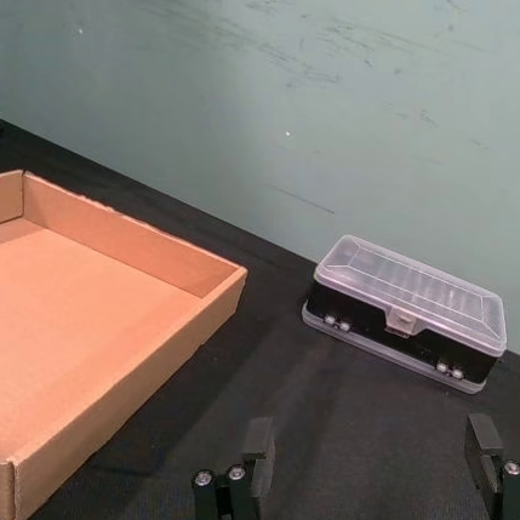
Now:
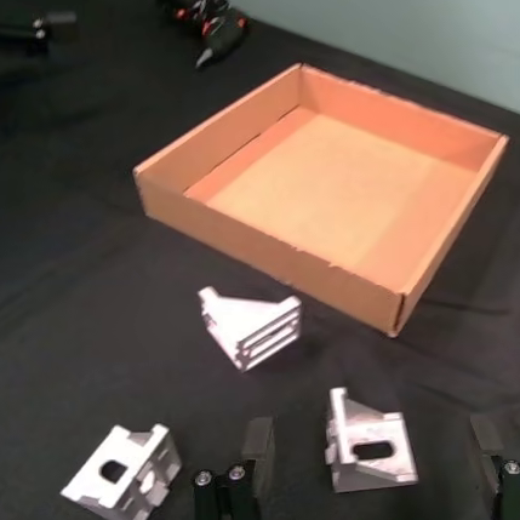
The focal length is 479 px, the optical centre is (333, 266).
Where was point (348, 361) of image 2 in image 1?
out of view
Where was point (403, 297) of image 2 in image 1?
[12, 469]
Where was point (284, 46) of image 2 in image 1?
[36, 156]
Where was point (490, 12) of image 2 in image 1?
[282, 162]
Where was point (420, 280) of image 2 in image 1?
[58, 440]
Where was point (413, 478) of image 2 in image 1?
out of view
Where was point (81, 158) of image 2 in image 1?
out of view
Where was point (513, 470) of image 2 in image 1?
on the gripper
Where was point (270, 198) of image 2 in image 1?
out of view
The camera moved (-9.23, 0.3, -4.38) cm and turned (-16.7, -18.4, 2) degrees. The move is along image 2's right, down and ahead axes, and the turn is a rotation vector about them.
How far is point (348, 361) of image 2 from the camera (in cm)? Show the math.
Match in image 1: out of view, so can't triangulate
Depth by eye ≈ 27.7 cm
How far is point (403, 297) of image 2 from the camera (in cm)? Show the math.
Match in image 1: (12, 469)
Lens distortion: small
Corrected for the turn = (12, 469) rotated by (16.7, 18.4, -2) degrees = (218, 309)
Disparity in x = 218 - 403 = -185 px
Pixels from centre = 218 - 333 = -115 px
Depth = (focal length · move right - pixels from centre · move ahead) / disparity = (479 · (-9.23) - (-115) · (-4.38)) / (-185) = (-4421.17 - 503.7) / (-185) = -4924.87 / (-185) = 26.6 cm
